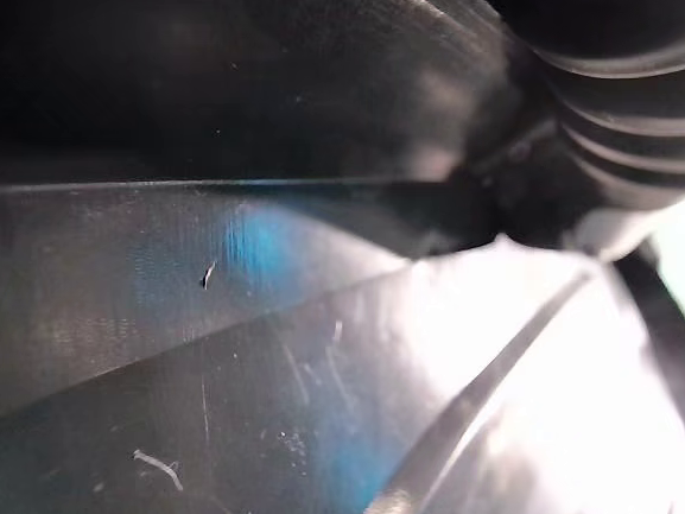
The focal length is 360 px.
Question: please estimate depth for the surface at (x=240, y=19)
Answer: Approximately 5.8 centimetres.

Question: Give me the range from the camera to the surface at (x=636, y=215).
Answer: Roughly 8.5 centimetres.

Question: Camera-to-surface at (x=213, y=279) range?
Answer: The camera is 8.3 centimetres from the surface at (x=213, y=279).

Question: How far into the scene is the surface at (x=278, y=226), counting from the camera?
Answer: It's about 9.5 centimetres away.

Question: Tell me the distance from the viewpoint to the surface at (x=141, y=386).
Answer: Roughly 6.9 centimetres from the viewpoint.

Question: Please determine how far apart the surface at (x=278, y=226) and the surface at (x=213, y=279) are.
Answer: About 2.2 centimetres apart.

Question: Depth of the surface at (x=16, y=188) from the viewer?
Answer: The camera is 7.1 centimetres from the surface at (x=16, y=188).

